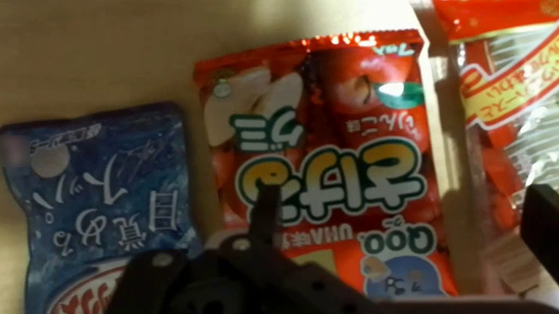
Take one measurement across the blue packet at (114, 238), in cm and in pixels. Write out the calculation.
Real size ~ 7.5 cm
Endpoints: (28, 251), (195, 227)
Size in pixels = sqrt((195 - 28)**2 + (251 - 227)**2) = 169 px
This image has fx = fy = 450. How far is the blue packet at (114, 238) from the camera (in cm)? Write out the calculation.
Depth = focal length * real size / size in pixels = 450 * 7.5 / 169 = 20.0 cm
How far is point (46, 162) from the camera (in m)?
0.192
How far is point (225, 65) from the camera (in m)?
0.193
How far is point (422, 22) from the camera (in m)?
0.199
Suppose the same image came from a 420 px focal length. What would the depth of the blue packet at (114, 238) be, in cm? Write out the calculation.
Depth = focal length * real size / size in pixels = 420 * 7.5 / 169 = 18.6 cm
